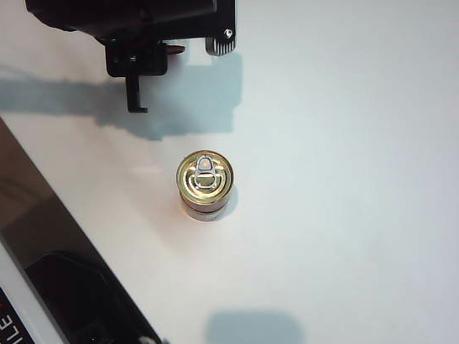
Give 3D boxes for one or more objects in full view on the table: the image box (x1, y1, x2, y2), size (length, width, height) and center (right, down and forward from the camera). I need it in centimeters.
1. gold tin can: [176, 150, 233, 221], [5.5, 5.1, 7.2], [-2.7, 1.9, 39.0] cm

